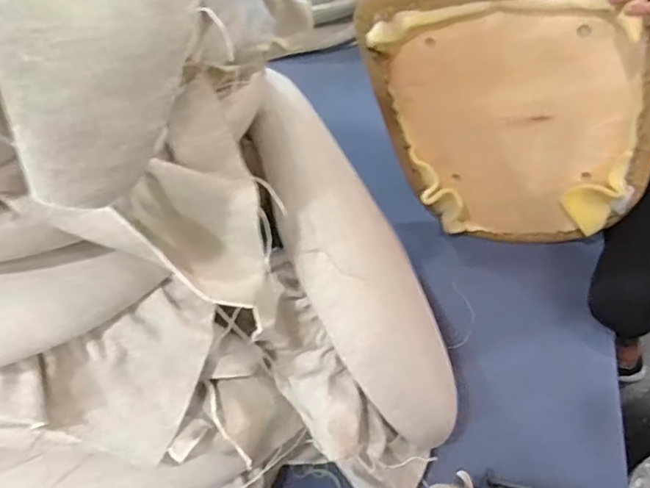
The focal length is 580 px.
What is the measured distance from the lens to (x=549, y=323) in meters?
0.946

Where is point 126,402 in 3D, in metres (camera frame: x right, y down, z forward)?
(-0.186, 0.156, 0.613)

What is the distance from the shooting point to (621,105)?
2.804 ft

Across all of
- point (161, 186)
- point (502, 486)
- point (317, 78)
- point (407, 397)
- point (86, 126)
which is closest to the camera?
point (86, 126)

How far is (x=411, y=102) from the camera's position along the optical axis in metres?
1.003

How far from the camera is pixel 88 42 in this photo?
1.211ft

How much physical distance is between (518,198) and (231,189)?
0.684 m

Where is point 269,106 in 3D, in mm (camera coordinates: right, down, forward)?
(-57, -156, 696)

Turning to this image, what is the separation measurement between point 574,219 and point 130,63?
2.747ft

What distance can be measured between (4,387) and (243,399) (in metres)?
0.204

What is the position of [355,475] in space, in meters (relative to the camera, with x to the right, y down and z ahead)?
(0.046, 0.322, 0.799)

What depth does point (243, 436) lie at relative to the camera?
0.618m

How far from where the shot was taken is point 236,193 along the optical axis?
1.700 ft

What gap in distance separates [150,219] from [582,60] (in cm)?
67.7

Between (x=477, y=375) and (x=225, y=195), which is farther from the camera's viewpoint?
(x=477, y=375)

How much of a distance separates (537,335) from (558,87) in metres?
0.416

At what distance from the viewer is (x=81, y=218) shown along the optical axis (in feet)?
1.621

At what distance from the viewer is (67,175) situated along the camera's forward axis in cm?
38.2

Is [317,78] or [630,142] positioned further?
[317,78]

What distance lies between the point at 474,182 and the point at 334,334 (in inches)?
23.27

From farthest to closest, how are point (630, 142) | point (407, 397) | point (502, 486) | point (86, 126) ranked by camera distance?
point (630, 142) > point (502, 486) > point (407, 397) > point (86, 126)

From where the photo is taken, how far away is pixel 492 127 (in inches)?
38.53

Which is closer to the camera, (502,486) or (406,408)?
(406,408)
